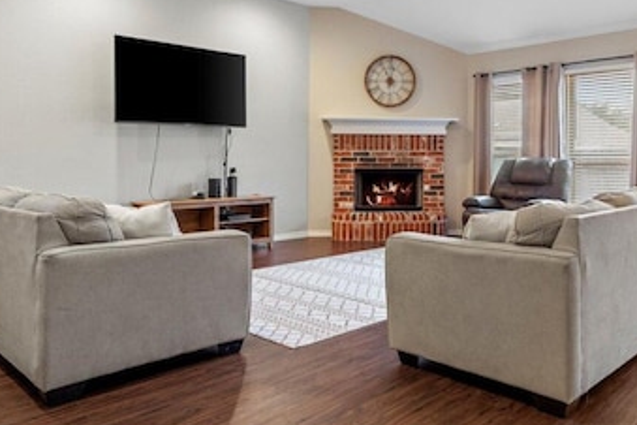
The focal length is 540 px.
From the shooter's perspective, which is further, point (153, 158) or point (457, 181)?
point (457, 181)

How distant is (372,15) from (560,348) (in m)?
5.78

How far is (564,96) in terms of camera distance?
6280 millimetres

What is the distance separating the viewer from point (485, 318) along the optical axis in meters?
2.24

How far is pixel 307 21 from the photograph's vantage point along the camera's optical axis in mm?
6983

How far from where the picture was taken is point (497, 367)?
7.29ft

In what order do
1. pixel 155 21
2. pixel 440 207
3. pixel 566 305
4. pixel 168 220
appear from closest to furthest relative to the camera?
1. pixel 566 305
2. pixel 168 220
3. pixel 155 21
4. pixel 440 207

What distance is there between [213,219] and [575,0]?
449cm

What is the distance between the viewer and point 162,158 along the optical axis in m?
5.92

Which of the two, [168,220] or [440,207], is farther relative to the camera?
[440,207]

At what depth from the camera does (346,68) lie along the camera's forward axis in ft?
23.1

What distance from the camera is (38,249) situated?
95.9 inches

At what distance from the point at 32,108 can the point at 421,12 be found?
4.25 meters

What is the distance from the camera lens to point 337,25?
6.99 meters

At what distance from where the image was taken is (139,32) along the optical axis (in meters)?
5.70

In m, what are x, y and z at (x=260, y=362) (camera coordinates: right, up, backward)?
(-0.27, -0.75, -2.79)

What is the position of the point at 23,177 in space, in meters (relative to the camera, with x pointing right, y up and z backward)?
(-2.53, 0.32, -5.11)

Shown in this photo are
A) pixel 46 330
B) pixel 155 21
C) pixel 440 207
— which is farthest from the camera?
pixel 440 207

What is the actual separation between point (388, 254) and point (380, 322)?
0.83 m

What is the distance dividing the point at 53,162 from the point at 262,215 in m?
2.16

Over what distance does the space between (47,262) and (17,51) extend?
11.4 ft

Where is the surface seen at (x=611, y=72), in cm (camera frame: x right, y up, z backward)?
(345, 165, -582)
